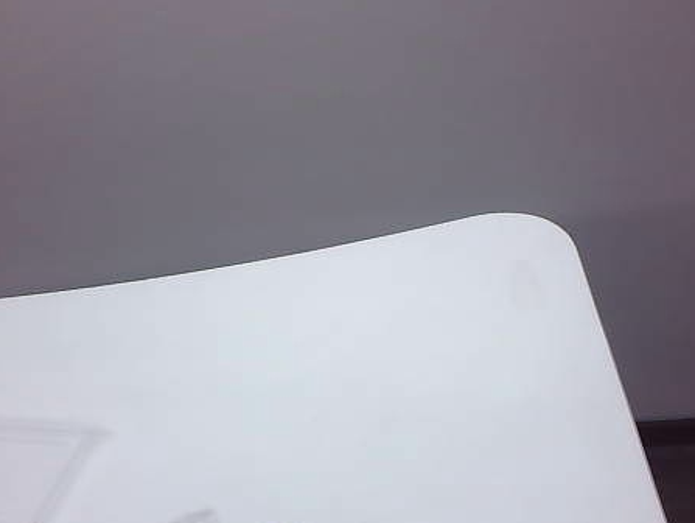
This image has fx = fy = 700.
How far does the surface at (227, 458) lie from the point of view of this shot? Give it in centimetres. 36.0 cm.
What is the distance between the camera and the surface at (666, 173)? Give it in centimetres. 75.4 cm.
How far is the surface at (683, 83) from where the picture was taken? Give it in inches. 27.2 in.
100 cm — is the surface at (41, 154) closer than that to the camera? Yes.
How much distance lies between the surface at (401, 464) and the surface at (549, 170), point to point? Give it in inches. 20.0 in.
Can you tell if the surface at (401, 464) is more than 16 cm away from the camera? Yes.
